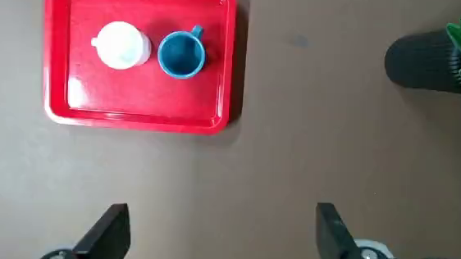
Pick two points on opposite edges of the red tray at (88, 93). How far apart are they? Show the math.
Physical size ≈ 32.8 cm
Opposite edges: (45, 46), (231, 59)
Size in pixels = √((231 - 45)² + (59 - 46)²) = 186 px
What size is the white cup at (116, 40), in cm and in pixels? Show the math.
Physical size ≈ 8.4 cm
Opposite edges: (103, 27), (139, 64)
Size in pixels = √((139 - 103)² + (64 - 27)²) = 52 px
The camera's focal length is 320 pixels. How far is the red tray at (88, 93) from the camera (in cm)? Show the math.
Depth = focal length × physical size / size in pixels = 320 × 32.8 / 186 = 56.4 cm
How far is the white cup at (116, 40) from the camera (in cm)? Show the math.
Depth = focal length × physical size / size in pixels = 320 × 8.4 / 52 = 51.7 cm
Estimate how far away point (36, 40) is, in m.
0.580
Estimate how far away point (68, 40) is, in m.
0.579
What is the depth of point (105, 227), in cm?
11.6
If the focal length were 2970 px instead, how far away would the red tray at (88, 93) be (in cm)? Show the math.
Depth = focal length × physical size / size in pixels = 2970 × 32.8 / 186 = 523.7 cm
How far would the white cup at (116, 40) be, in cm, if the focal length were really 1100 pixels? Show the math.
Depth = focal length × physical size / size in pixels = 1100 × 8.4 / 52 = 177.7 cm
